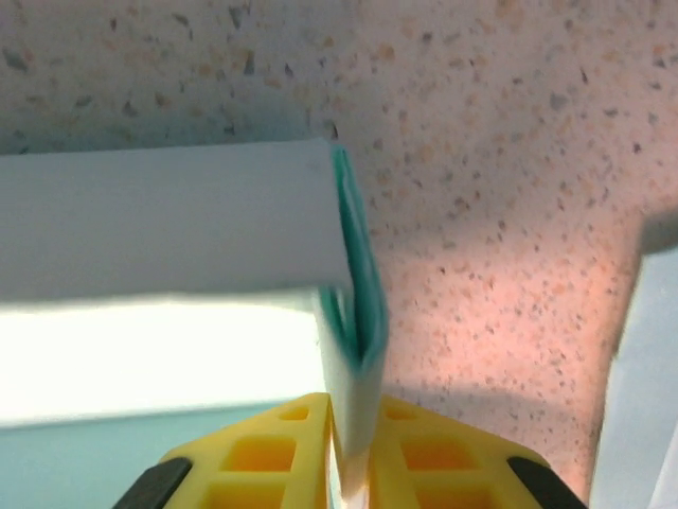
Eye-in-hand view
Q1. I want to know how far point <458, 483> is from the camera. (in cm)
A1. 5.7

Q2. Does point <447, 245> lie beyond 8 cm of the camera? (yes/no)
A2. Yes.

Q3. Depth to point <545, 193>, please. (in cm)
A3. 10.9

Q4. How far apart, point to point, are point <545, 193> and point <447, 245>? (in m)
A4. 0.029

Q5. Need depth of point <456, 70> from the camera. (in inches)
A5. 3.5

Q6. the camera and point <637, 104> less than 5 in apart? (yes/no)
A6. Yes.

